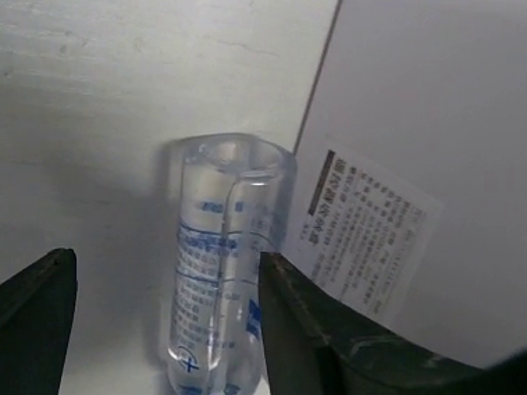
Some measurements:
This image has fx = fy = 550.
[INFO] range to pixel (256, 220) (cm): 16.0
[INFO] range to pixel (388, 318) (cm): 14.6
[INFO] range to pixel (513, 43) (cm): 12.1
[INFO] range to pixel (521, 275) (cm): 11.7
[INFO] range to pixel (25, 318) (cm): 9.8
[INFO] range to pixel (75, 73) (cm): 13.3
